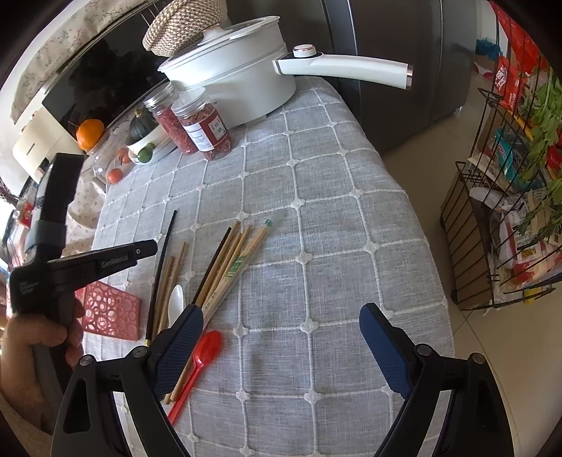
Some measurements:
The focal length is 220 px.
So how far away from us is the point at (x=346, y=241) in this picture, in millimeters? 218
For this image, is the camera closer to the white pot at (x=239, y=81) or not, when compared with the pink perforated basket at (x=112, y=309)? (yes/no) No.
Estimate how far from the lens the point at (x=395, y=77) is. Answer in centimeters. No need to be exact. 19
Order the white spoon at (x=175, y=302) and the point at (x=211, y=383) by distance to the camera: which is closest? point at (x=211, y=383)
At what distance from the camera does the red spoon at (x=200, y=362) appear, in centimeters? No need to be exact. 19
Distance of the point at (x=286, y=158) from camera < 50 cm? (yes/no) Yes.
